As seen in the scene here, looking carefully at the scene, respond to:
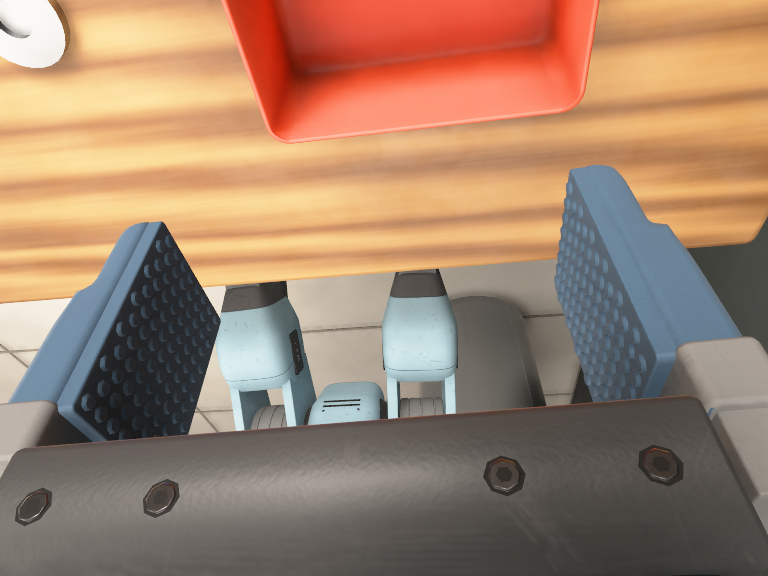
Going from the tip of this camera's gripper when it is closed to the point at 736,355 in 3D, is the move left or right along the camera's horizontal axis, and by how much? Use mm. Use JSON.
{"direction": "right", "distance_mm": 54}

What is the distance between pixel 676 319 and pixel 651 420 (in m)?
0.024

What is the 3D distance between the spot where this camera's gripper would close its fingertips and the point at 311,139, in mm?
192

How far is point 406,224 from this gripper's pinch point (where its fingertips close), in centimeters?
34.1

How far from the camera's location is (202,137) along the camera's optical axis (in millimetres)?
403

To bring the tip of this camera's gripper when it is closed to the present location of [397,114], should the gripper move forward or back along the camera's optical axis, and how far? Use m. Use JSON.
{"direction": "forward", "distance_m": 0.173}

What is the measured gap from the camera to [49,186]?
0.444 m

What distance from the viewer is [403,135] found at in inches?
15.65

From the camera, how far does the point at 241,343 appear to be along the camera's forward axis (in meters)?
0.938

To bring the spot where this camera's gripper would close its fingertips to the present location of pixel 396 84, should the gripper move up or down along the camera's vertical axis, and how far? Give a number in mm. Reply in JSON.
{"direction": "up", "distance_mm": 123}

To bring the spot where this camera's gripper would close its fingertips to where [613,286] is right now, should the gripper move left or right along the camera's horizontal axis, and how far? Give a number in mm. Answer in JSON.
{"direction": "right", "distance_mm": 45}

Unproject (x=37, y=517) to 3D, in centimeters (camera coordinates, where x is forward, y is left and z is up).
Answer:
(6.6, 4.5, -3.0)

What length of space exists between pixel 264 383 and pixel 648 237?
92.9 cm

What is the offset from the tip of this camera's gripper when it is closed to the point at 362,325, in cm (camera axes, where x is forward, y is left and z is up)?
(183.7, 8.0, -15.4)

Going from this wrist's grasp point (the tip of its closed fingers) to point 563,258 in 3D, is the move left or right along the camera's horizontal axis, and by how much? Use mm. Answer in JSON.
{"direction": "right", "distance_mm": 47}

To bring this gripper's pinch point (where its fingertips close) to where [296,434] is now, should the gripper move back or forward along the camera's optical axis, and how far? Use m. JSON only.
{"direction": "back", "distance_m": 0.063}

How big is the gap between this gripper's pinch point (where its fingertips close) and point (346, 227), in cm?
34.6

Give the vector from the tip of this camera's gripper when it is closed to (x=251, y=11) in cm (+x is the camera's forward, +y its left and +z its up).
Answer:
(14.8, 6.9, 14.3)

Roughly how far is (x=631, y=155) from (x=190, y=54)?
1.120 ft

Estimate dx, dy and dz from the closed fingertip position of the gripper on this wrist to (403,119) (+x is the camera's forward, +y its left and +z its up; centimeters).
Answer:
(16.8, -1.5, 9.1)
